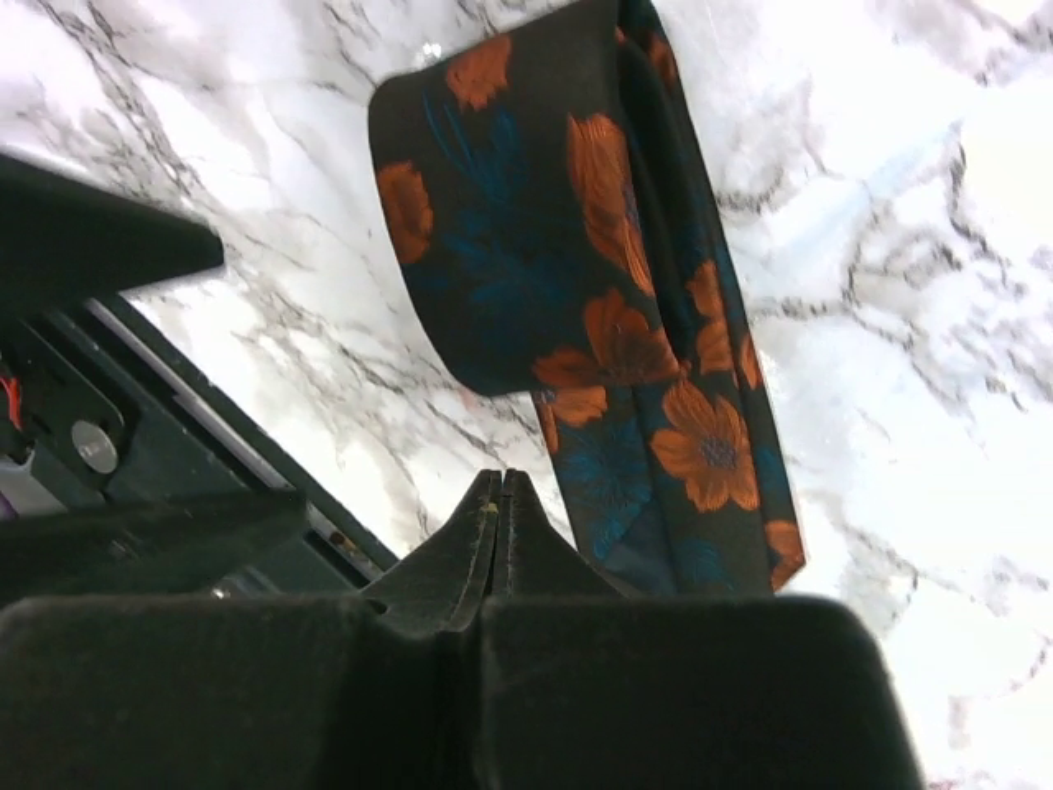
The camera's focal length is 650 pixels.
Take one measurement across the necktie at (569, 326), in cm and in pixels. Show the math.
Real span ≈ 8.4 cm
Opposite edges: (444, 362), (735, 280)
Span in the image = √((735 − 444)² + (362 − 280)²) = 302 px
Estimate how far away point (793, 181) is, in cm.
17.0
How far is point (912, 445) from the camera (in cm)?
18.5
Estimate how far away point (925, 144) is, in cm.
15.6
